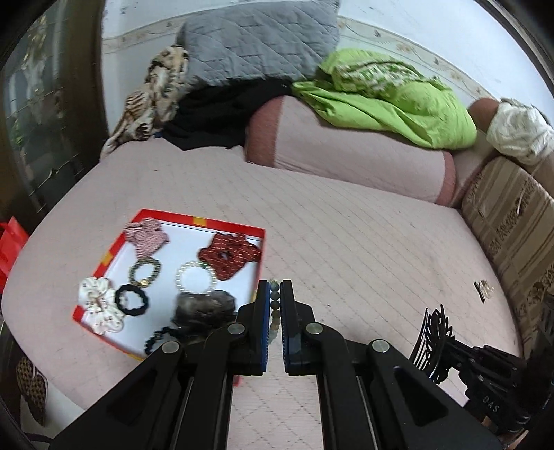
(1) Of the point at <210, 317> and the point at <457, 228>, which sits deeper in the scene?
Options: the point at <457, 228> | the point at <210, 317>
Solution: the point at <457, 228>
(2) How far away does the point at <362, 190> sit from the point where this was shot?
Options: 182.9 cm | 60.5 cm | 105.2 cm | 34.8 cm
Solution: 60.5 cm
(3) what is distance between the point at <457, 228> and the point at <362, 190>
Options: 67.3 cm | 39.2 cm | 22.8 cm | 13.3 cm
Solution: 39.2 cm
